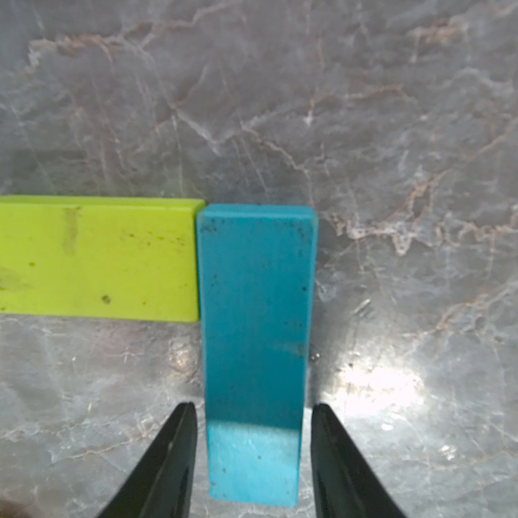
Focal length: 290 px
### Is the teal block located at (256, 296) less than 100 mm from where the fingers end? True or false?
true

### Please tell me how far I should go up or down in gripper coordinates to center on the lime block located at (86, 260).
Up by 53 mm.

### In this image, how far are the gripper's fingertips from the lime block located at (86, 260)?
Roughly 68 mm.

